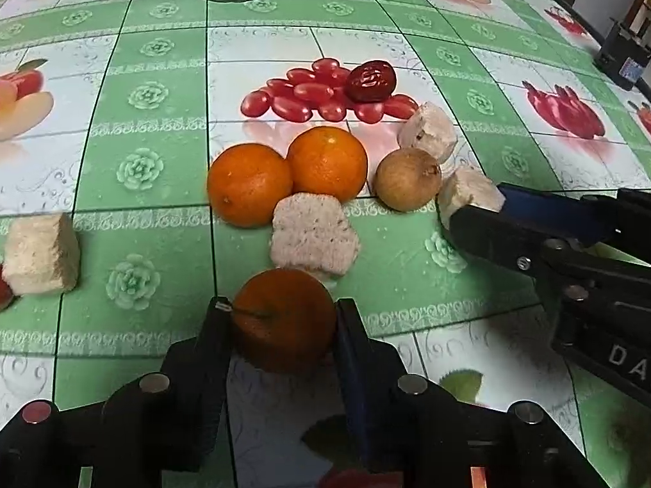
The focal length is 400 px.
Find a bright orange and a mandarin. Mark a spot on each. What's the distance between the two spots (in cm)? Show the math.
Bright orange: pixel (247, 178), depth ≈ 13.6 cm
Mandarin: pixel (283, 317), depth ≈ 10.2 cm
Gap across the image ≈ 4.2 cm
Depth gap = 13.6 − 10.2 = 3.4 cm
Straight-line distance = √(gap across the image² + depth gap²) = √(4.2² + 3.4²) = 5.4 cm
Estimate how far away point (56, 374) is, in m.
0.110
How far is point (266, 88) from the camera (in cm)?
19.9
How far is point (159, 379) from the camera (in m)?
0.079
